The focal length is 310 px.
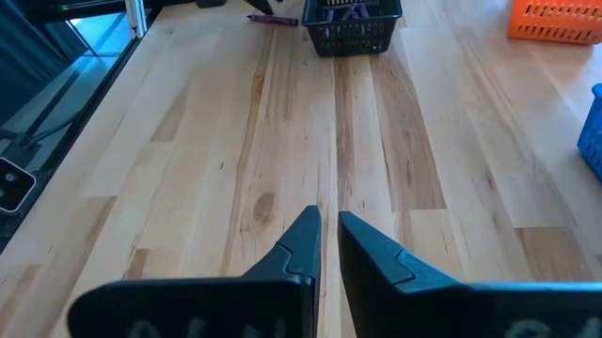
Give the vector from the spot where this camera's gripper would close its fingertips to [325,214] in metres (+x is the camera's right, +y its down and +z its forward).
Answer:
(0.005, 0.020, 0.151)

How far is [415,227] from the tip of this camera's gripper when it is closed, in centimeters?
15.4

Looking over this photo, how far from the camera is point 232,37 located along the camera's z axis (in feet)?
1.523

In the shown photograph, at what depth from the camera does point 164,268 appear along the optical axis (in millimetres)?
251

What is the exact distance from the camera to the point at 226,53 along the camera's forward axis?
0.439 metres

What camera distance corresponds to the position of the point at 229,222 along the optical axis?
268 millimetres

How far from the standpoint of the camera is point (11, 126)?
414 millimetres

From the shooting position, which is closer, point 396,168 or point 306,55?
point 396,168

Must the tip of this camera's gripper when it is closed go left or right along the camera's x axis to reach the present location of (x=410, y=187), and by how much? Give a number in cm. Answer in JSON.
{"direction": "right", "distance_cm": 7.8}

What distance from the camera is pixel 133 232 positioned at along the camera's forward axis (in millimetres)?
277

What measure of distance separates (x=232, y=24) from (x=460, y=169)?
0.408 m

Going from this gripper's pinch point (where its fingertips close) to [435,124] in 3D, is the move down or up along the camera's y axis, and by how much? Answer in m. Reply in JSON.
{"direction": "up", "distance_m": 0.063}

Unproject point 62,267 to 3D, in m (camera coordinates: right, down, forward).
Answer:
(-0.214, 0.086, 0.265)

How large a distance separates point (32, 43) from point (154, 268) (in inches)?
22.13

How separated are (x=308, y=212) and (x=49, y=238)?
0.310 metres

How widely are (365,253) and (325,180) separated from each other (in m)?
0.207

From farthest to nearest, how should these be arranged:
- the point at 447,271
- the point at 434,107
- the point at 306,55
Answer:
the point at 306,55, the point at 434,107, the point at 447,271

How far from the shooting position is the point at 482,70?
0.339 metres

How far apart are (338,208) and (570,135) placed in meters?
0.219

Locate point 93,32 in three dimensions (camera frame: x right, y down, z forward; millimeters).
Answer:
(-389, -249, 550)

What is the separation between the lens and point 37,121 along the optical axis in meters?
0.410

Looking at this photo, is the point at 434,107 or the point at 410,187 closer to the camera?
the point at 410,187

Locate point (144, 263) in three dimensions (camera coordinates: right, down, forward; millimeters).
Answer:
(-137, 80, 256)

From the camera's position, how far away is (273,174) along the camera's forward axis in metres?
0.294

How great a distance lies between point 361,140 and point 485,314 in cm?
27.2

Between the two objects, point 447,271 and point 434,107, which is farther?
point 434,107

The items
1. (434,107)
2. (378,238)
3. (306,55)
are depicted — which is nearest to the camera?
(378,238)
